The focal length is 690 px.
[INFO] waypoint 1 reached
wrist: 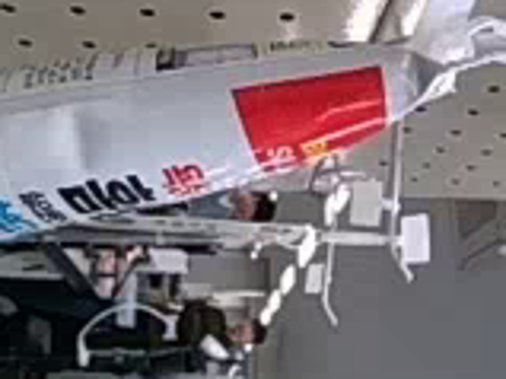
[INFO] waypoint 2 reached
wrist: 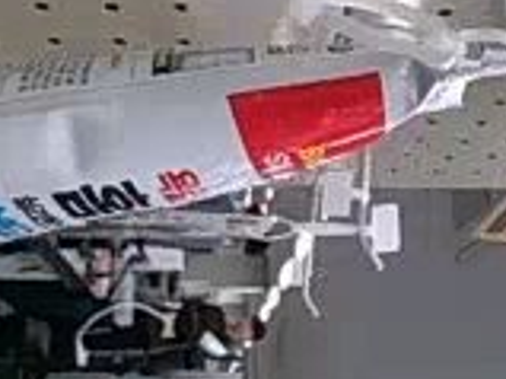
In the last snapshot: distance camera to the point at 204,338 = 430 centimetres
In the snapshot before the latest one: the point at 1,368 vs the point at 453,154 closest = the point at 453,154
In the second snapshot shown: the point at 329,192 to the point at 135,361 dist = 419 centimetres
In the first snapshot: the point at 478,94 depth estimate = 36 centimetres
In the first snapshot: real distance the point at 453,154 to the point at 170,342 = 396 centimetres
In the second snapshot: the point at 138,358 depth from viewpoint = 427 centimetres
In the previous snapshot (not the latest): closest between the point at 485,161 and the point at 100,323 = the point at 485,161
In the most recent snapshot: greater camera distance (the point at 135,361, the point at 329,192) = the point at 135,361
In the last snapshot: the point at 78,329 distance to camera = 417 centimetres
